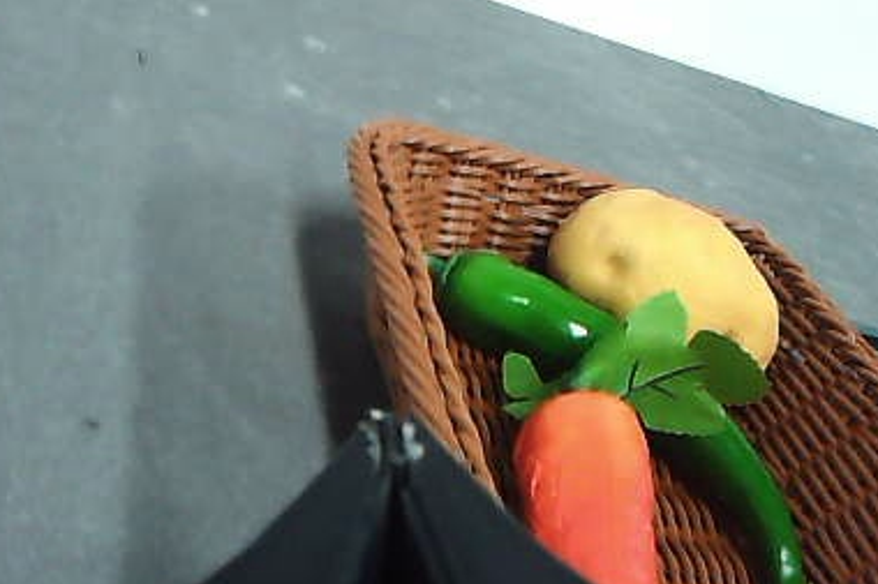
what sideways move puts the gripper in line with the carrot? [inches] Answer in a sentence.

To line the gripper up with the carrot, it needs to move 1.9 inches to the right.

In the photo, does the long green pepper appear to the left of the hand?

no

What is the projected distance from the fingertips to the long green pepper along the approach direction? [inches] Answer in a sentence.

Only counting the approach direction, the long green pepper is forward of the fingertip plane by 8.9 inches.

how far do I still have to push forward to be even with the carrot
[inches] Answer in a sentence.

Ignoring sideways offset, the carrot is ahead of the fingertips along the gripper's axis by 5.6 inches.

